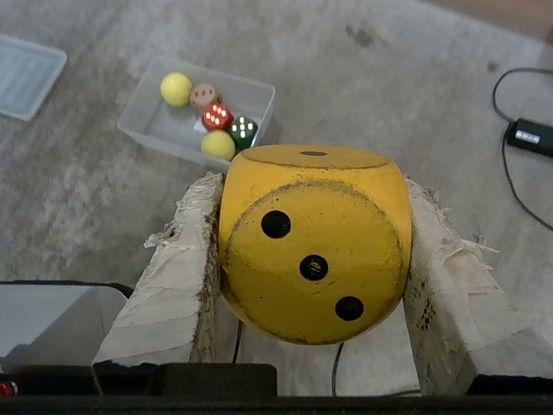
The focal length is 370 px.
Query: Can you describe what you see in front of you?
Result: A large yellow die with black spots is between two gripper fingers covered in worn, pale tape. Behind it, a clear plastic container holding small dice and yellow balls sits on a grey floor. There is another pale plastic item at the left and a black device with a cable at the right.
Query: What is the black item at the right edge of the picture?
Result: It's a black, box-like device with a cable attached, lying on the floor.
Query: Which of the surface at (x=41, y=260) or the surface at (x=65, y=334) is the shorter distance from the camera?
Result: Should be the surface at (x=65, y=334).
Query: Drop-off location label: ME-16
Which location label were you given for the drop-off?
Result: The drop-off location label is ME-16.
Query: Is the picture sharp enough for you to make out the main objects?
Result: Yes, the main objects are easy to make out, though the image is a little soft.
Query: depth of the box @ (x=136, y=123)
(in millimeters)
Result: I'd say 764 mm.
